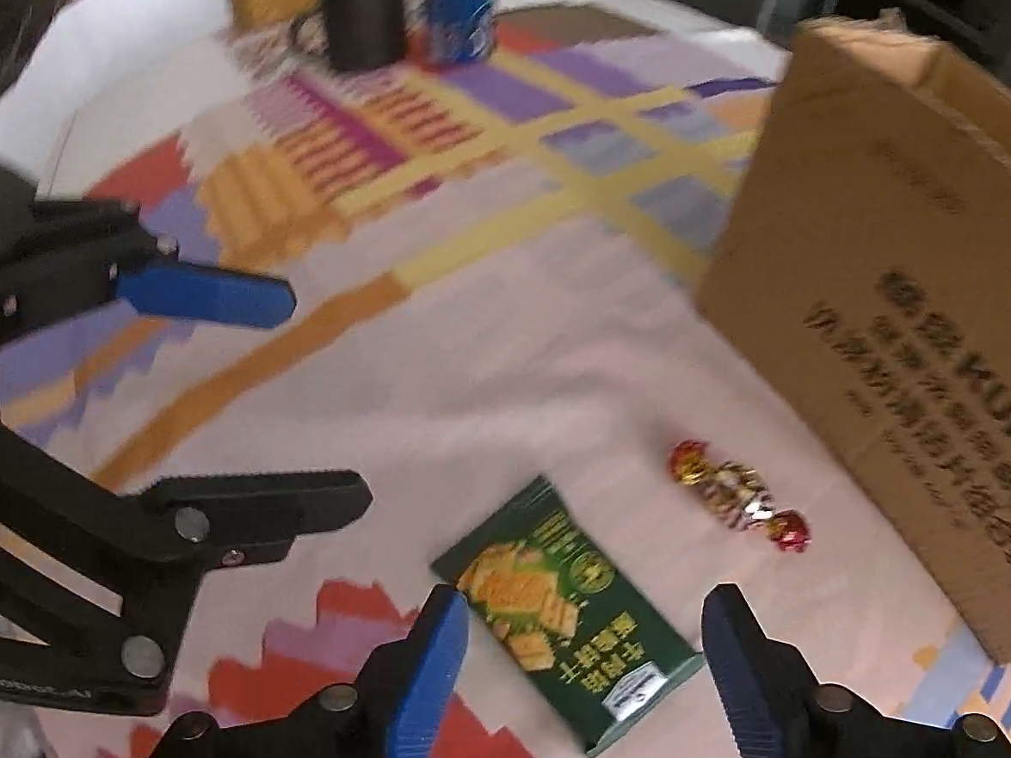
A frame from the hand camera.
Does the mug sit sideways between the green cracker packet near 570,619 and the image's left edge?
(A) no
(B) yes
B
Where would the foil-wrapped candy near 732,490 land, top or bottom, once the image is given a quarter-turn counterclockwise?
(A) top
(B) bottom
A
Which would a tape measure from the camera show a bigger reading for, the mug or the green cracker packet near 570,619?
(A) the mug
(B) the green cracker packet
A
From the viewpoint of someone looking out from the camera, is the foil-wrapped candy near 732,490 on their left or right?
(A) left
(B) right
B
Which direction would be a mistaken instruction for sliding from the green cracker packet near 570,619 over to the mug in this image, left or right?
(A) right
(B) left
A
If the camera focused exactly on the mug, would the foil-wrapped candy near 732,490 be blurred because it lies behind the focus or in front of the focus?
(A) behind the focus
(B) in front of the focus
B
